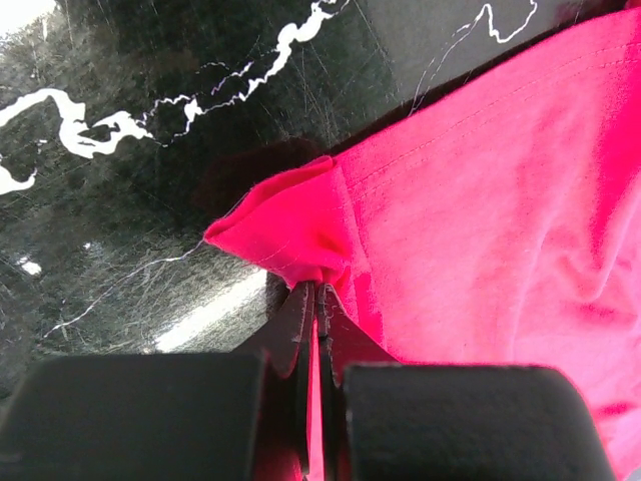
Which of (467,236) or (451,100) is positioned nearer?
(451,100)

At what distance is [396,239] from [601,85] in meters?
0.12

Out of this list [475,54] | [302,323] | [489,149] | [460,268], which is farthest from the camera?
[460,268]

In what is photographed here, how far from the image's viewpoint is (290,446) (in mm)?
63

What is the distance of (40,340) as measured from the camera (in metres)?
0.13

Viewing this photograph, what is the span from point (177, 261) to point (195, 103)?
55mm

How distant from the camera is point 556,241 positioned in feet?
0.70

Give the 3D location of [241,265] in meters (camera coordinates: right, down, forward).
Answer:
(-0.031, 0.008, 0.151)

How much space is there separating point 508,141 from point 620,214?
0.10 meters

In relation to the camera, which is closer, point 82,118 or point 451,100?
point 82,118

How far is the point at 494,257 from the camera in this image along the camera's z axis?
199 mm

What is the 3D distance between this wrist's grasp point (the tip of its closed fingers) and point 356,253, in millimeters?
26

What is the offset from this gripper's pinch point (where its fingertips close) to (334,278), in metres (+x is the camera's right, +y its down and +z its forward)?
(0.007, -0.006, 0.004)

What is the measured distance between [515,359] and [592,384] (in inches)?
5.26

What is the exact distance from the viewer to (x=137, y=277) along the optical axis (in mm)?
137

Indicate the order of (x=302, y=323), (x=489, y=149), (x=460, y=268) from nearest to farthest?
(x=302, y=323), (x=489, y=149), (x=460, y=268)

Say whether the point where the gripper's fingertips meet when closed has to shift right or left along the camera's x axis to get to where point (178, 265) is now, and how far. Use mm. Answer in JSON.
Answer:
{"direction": "left", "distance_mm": 50}

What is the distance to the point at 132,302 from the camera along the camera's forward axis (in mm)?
141

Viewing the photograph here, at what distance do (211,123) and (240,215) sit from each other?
0.107 feet

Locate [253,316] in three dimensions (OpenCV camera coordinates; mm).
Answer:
(-29, 30, 165)

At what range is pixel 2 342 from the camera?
0.425 ft

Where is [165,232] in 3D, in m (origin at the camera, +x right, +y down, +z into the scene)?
(-0.054, -0.004, 0.134)

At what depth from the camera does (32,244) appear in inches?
4.68

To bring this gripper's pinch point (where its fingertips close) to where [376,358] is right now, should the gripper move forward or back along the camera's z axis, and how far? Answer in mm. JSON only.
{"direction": "back", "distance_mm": 70}

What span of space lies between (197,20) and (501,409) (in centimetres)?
11.9

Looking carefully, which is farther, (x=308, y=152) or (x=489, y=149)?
(x=489, y=149)

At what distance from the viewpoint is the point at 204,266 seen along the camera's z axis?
145 millimetres
